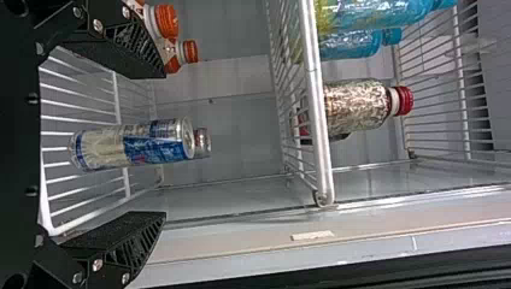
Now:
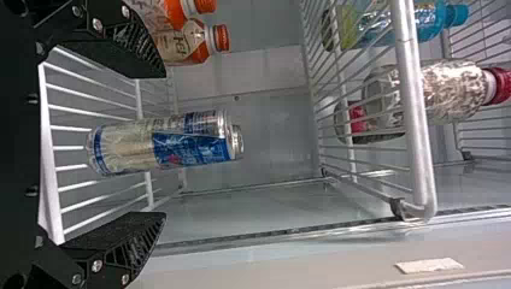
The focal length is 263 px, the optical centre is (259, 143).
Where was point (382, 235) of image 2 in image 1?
[300, 217]
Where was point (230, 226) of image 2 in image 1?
[190, 213]
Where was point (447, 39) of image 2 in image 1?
[397, 51]
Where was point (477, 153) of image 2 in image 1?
[420, 153]
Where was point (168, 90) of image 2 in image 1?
[147, 95]
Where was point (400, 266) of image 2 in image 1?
[293, 236]
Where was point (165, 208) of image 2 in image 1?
[143, 200]
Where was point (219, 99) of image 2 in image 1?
[195, 102]
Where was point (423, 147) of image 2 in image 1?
[323, 151]
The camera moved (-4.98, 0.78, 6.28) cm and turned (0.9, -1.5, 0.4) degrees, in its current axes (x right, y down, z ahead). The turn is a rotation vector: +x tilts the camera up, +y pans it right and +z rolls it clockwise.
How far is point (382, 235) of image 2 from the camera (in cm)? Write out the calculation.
Match in image 1: (300, 217)
Lens distortion: small
With the camera's turn undone = (300, 217) rotated by (-0.9, 1.5, -0.4) degrees = (308, 222)
Parallax in x = 308 - 382 = -74 px
Pixels from centre = 308 - 259 = 49 px
Depth = (focal length · move right - pixels from centre · move ahead) / parallax = (263 · (-4.98) - 49 · 6.28) / (-74) = (-1309.74 - 307.72) / (-74) = -1617.46 / (-74) = 21.9 cm
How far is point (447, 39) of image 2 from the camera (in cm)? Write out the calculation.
Match in image 1: (397, 51)
Lens distortion: small
With the camera's turn undone = (397, 51) rotated by (-0.9, 1.5, -0.4) degrees = (404, 53)
Parallax in x = 404 - 447 = -43 px
Pixels from centre = 404 - 259 = 145 px
Depth = (focal length · move right - pixels from centre · move ahead) / parallax = (263 · (-4.98) - 145 · 6.28) / (-43) = (-1309.74 - 910.6) / (-43) = -2220.34 / (-43) = 51.6 cm
